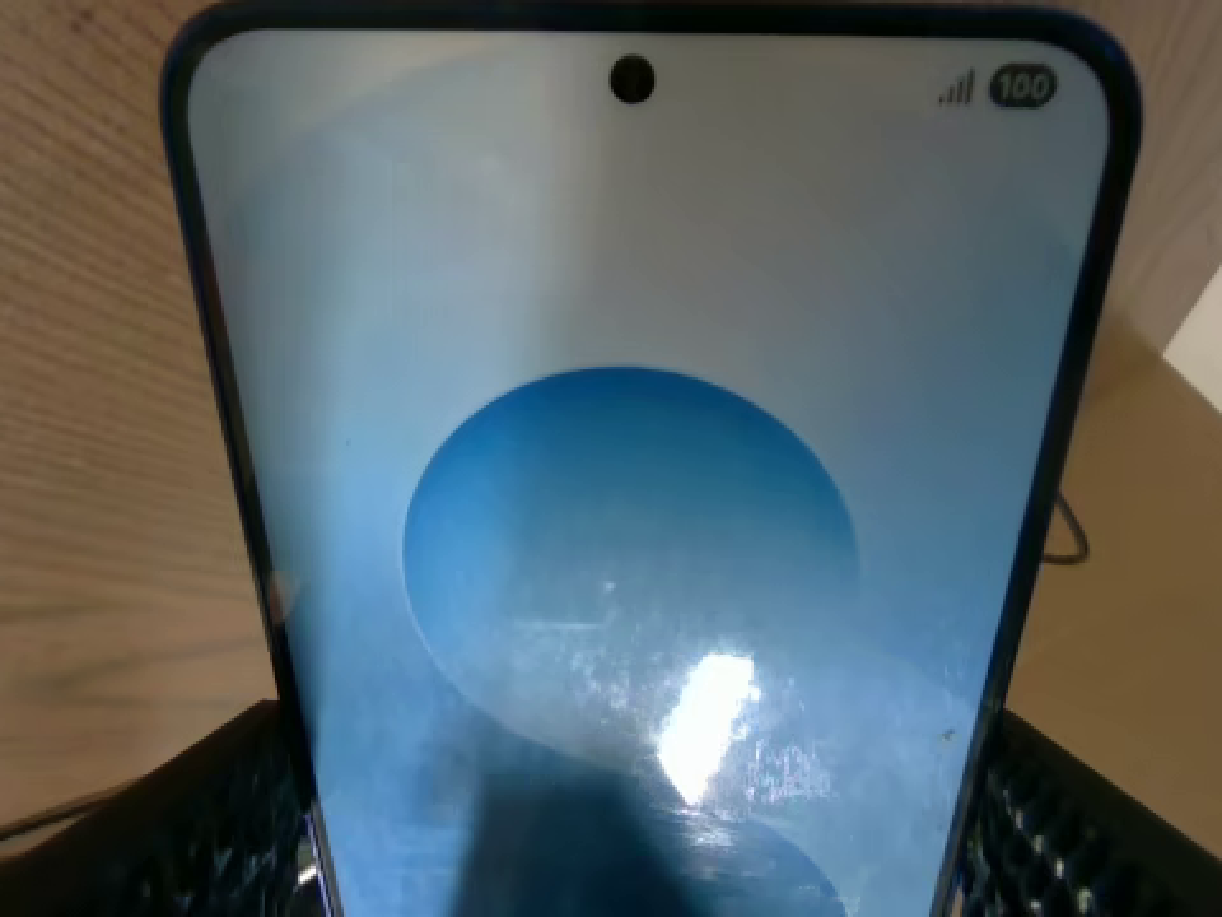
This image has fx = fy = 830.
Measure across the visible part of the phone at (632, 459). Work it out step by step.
Physical size ≈ 7.8 cm
Opposite edges: (233, 457), (1060, 462)
Size in the image = √((1060 − 233)² + (462 − 457)²) = 827 px
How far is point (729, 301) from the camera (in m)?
0.071
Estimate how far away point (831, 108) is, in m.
0.065
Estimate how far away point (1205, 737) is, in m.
0.721
